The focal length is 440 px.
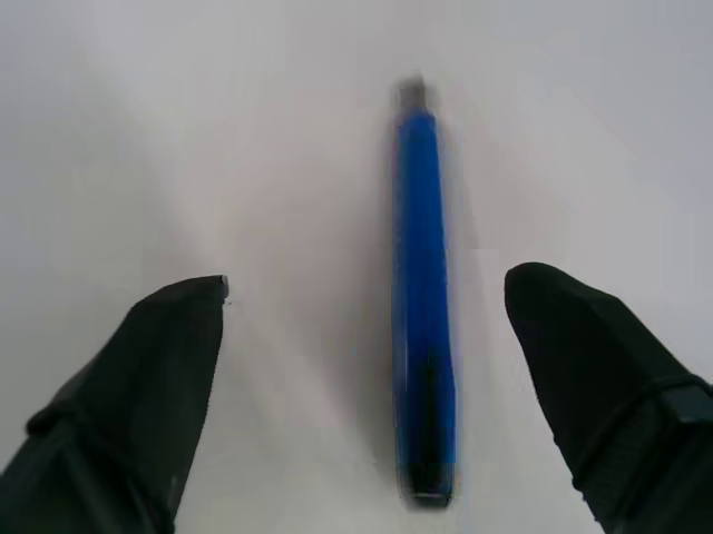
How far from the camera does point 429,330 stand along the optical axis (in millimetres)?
127

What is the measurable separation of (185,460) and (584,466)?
2.57 inches

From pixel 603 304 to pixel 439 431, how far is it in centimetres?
6.1

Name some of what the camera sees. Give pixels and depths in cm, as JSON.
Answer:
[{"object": "cutter", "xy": [425, 299], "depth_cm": 13.0}]

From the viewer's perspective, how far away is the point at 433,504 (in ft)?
0.377

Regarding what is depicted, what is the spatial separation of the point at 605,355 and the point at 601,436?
0.041 feet

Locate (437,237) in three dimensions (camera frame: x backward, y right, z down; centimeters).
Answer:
(-14.0, 2.8, -0.8)

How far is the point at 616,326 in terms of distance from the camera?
0.067 m

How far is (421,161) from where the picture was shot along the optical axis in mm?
150

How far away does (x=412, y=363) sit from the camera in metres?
0.124

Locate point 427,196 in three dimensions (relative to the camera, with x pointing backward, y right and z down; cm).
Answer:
(-14.5, 2.5, -2.2)

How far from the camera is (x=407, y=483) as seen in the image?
4.54 inches

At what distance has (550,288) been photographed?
0.082m

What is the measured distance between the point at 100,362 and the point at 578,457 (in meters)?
0.076

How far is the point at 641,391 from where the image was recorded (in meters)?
0.060
